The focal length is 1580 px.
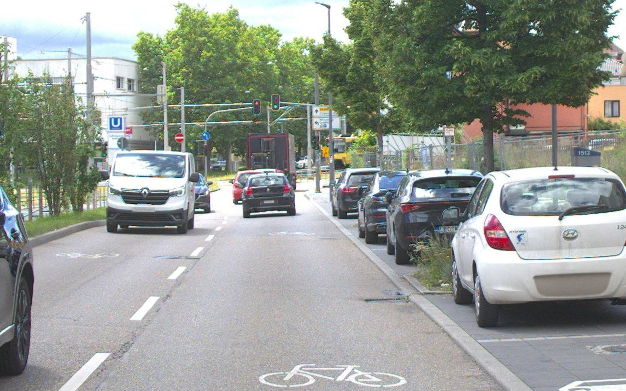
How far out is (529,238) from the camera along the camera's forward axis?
572 inches

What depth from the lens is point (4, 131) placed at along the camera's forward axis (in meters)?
31.1

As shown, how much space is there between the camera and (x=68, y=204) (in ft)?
136

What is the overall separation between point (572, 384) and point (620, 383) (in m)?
0.35

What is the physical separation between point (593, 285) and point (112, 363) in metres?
4.58

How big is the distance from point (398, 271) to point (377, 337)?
28.2 ft

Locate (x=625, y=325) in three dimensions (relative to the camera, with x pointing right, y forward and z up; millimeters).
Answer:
(2972, 14982, -1226)

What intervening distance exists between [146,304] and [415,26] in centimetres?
538

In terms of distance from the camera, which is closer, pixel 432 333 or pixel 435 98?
pixel 432 333

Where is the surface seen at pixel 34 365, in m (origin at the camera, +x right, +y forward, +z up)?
(-2.08, 11.80, -1.26)

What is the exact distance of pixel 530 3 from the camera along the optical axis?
18.5 meters

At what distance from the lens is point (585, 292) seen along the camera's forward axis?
14.5m

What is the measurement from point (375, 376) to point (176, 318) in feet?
15.5

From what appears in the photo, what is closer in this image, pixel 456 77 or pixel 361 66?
pixel 456 77

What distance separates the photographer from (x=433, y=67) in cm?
1945

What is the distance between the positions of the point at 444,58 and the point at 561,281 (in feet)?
20.5

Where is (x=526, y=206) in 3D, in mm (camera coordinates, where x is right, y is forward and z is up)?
(2117, 15657, -111)

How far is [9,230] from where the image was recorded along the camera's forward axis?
1012cm

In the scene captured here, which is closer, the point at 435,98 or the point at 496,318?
the point at 496,318

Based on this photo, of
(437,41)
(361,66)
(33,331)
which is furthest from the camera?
(361,66)

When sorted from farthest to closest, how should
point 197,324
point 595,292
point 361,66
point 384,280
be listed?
point 361,66 > point 384,280 > point 197,324 > point 595,292

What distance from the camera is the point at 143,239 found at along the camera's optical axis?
32.5 m

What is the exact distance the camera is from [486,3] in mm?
19096
